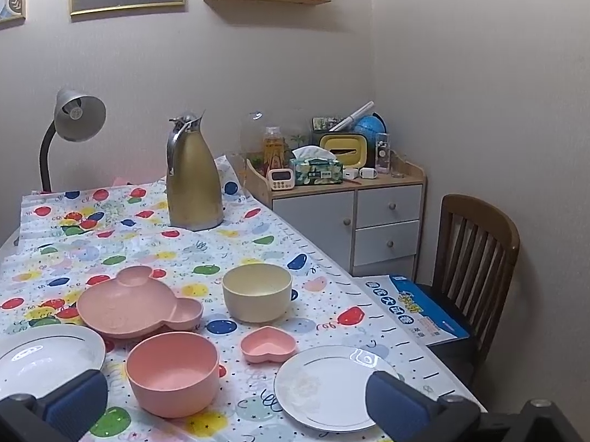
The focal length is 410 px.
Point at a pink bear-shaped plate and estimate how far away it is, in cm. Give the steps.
Position in the image: (132, 304)
Edges: (77, 310), (176, 296)
Apparent span = sqrt((176 - 77)^2 + (310 - 296)^2) = 100 px
Physical span ≈ 16.8 cm
Depth = focal length * physical span / apparent span = 410 * 16.8 / 100 = 68.9 cm
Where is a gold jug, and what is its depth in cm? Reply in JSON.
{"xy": [193, 177], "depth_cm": 95.3}
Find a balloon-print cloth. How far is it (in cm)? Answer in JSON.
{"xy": [75, 238], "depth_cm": 97.6}
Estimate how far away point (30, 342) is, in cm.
56.6
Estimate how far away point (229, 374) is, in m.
0.52
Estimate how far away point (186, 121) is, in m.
0.91
